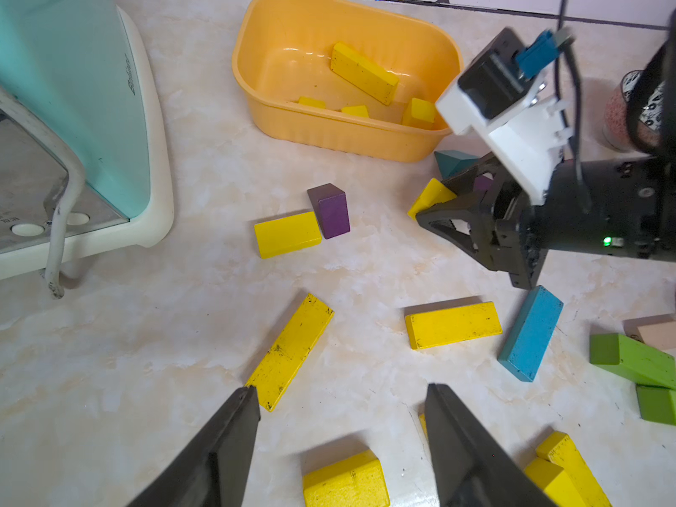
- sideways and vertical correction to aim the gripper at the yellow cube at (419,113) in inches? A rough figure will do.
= 4 right / 3 up
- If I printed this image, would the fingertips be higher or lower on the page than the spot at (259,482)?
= higher
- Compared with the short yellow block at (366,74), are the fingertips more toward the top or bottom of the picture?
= bottom
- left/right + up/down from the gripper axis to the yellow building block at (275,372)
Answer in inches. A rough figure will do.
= 2 left / 4 down
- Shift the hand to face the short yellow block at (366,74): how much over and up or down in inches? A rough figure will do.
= 1 right / 4 up
